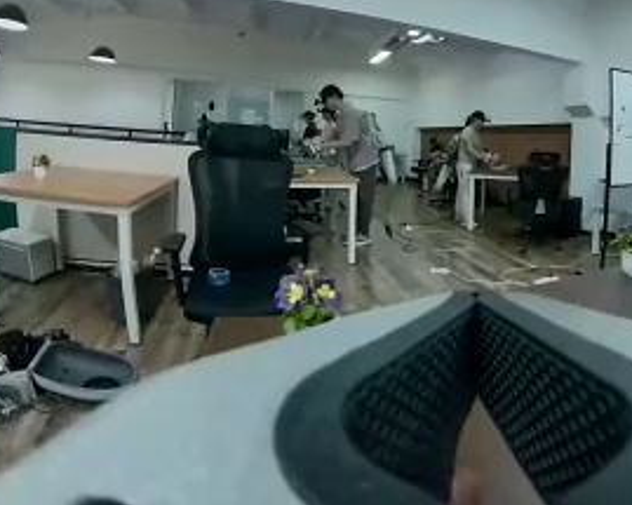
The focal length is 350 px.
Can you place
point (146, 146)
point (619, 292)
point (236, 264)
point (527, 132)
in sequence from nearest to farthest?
point (619, 292) → point (236, 264) → point (146, 146) → point (527, 132)

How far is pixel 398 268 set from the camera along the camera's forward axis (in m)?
3.02

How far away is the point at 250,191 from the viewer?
6.181 feet

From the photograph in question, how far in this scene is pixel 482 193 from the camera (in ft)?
15.60

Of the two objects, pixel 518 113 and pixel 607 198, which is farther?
pixel 518 113

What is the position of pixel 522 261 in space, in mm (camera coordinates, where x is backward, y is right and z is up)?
(-2887, 1778, -183)

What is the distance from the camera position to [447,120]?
5.45 meters

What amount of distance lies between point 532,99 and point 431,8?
2418mm

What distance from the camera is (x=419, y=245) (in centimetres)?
358.4

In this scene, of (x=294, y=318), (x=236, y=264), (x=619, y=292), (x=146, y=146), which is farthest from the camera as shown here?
(x=146, y=146)

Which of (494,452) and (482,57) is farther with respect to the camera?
(482,57)

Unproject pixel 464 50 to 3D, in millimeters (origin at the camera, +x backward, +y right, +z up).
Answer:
(-4847, 2277, 3281)

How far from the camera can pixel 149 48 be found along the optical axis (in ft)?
17.26

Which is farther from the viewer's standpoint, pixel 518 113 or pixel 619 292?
pixel 518 113

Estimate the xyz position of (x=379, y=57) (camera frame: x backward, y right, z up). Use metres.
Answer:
(-4.973, 0.823, 2.984)

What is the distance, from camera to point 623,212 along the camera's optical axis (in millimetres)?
2401

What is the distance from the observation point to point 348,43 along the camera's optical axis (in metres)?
5.00

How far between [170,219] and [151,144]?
52.8 cm

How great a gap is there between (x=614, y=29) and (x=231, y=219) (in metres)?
4.00

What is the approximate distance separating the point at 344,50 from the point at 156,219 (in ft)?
13.28

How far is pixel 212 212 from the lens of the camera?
185.8cm

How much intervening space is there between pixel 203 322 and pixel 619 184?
2589mm

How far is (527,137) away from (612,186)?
8.859 ft
